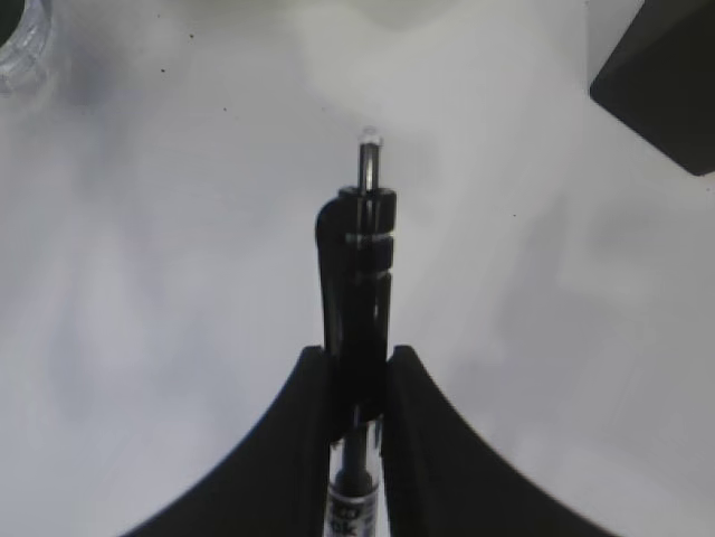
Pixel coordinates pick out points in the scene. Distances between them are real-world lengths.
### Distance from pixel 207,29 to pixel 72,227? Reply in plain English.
I'd say 109 mm.

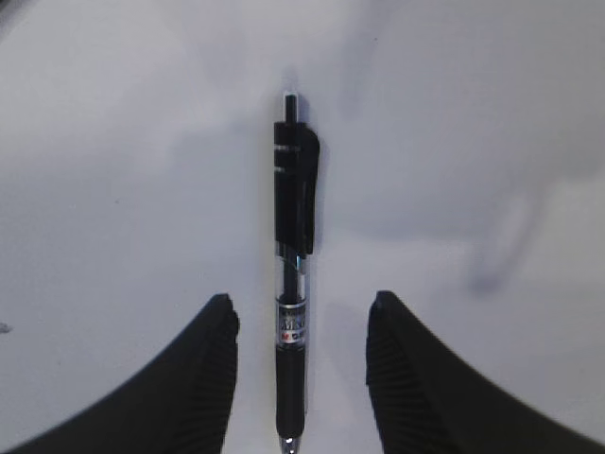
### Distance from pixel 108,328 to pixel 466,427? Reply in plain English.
I'd say 153 mm.

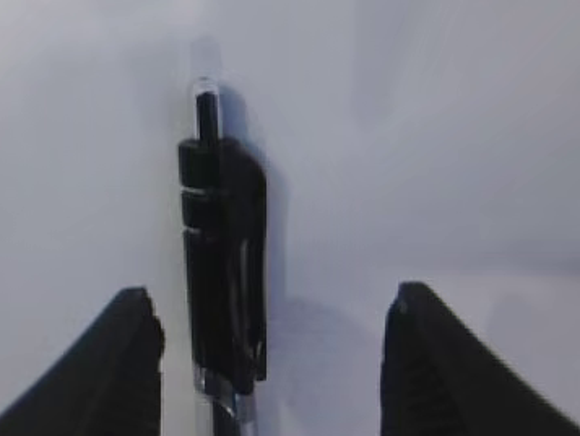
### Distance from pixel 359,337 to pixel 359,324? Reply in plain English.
I'd say 3 mm.

